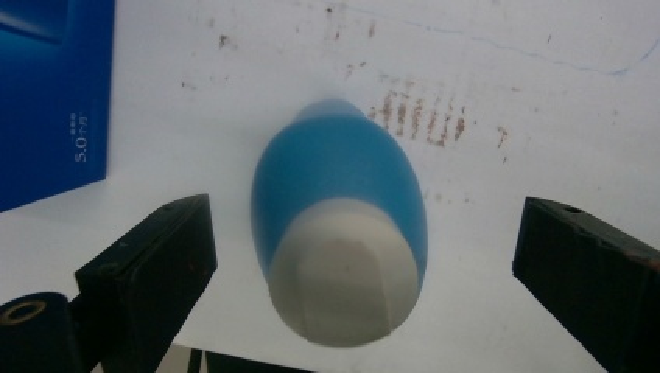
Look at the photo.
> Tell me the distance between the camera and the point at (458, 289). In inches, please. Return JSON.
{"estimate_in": 11.3}
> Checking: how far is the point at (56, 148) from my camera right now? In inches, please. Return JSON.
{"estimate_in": 7.9}
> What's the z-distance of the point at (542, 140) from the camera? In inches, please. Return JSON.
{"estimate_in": 10.0}
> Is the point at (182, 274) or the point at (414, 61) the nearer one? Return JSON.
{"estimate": "point at (182, 274)"}
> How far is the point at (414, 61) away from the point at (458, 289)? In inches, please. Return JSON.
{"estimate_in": 7.5}
